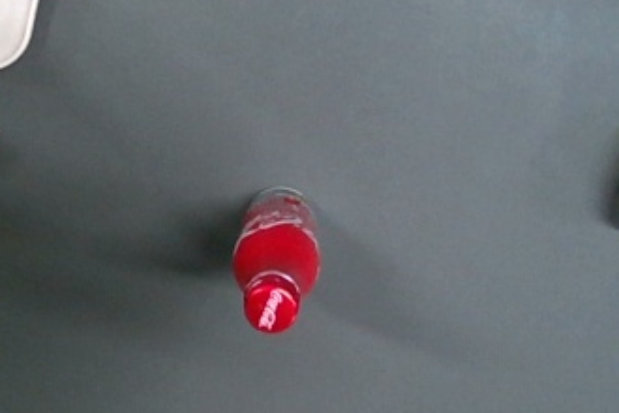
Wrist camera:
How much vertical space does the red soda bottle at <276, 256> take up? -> 7.6 in
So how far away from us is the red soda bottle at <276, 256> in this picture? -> 15.7 in
